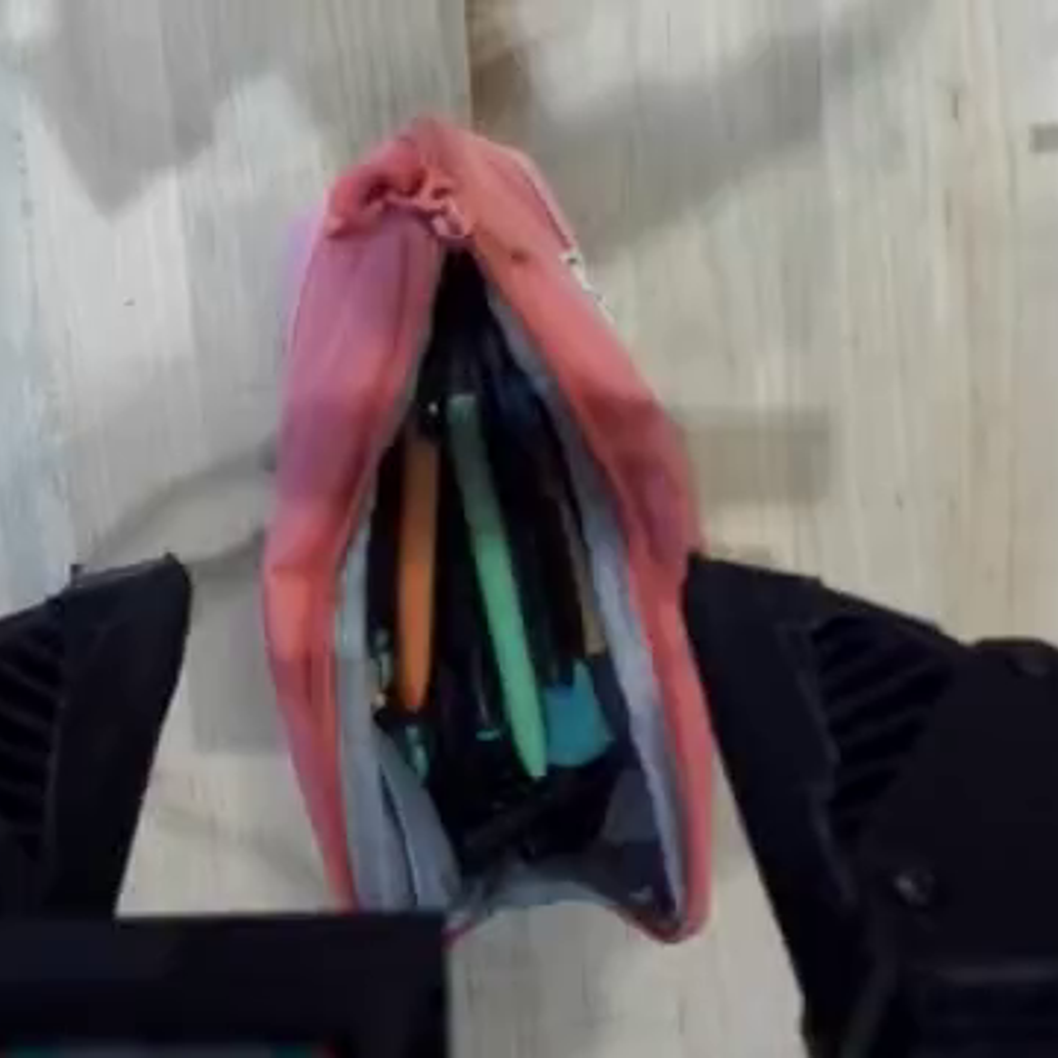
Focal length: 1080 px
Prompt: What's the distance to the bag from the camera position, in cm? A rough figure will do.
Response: 30 centimetres

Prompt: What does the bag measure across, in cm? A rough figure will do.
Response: 11 centimetres

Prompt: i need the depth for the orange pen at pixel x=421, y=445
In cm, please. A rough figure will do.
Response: 30 centimetres

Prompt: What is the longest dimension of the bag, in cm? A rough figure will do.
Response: 21 centimetres

